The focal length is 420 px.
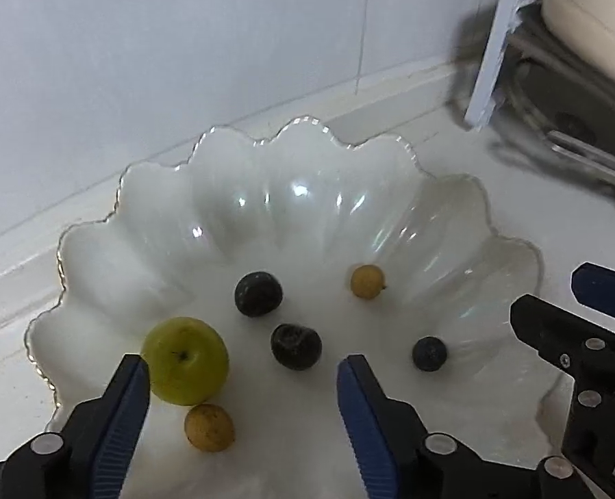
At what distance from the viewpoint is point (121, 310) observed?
23.5 centimetres

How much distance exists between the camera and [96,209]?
0.257 metres

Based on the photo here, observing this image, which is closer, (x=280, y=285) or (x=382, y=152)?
(x=280, y=285)

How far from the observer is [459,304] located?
0.258 meters

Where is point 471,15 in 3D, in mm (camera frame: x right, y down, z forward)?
(190, -254, 388)

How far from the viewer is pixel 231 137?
277 millimetres

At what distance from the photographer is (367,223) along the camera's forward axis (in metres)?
0.293

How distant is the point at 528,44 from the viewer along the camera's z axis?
0.303 m

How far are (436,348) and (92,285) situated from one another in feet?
0.685

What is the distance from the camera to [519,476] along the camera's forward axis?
0.072 meters

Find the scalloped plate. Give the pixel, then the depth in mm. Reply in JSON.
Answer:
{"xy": [317, 216], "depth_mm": 297}

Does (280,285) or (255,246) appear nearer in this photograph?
(280,285)

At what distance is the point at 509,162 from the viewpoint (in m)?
0.399

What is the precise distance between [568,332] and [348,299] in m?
0.165

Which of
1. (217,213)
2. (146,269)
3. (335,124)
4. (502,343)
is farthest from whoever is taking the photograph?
(335,124)

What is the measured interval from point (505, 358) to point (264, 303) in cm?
14.9

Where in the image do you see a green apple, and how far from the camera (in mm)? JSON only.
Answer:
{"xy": [185, 360], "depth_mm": 200}

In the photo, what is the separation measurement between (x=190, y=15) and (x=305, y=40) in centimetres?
9.9

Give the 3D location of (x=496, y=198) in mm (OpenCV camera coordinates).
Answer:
(178, -47, 363)
